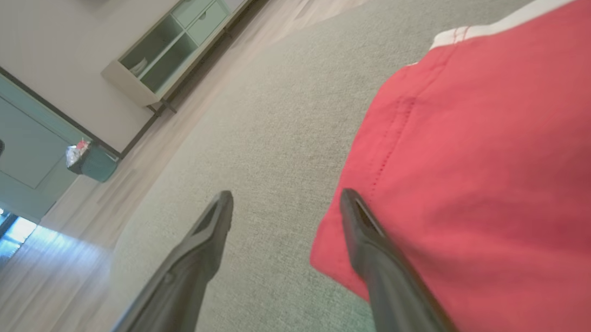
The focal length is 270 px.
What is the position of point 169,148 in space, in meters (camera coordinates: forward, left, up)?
(1.594, 0.767, 0.107)

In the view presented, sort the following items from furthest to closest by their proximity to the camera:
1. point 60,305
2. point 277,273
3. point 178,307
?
1. point 60,305
2. point 277,273
3. point 178,307

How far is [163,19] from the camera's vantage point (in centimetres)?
189.9

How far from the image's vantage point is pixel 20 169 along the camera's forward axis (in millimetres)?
2026

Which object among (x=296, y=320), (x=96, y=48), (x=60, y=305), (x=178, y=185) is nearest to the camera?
(x=296, y=320)

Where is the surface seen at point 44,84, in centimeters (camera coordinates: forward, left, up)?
(165.6, 166.1, 54.6)

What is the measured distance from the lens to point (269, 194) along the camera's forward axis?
20.7cm

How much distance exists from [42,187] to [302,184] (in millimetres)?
2997

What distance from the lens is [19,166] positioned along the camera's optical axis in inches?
79.32

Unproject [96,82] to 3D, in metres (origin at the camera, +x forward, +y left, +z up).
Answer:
(1.859, 1.442, 0.607)

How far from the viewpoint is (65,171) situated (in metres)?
2.28

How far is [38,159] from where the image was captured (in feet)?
6.82

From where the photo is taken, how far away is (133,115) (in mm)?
2051

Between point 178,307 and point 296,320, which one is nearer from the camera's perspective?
point 178,307

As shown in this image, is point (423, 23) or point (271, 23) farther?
point (271, 23)

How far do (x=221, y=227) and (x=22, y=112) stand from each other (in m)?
2.85

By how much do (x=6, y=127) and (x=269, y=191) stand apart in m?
2.81

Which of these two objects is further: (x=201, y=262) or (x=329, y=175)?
(x=329, y=175)

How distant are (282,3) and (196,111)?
3.958 feet

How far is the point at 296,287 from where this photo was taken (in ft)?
0.49

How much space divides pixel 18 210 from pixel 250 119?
2.98 metres

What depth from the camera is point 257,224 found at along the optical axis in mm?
196

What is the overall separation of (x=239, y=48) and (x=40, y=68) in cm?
133.5
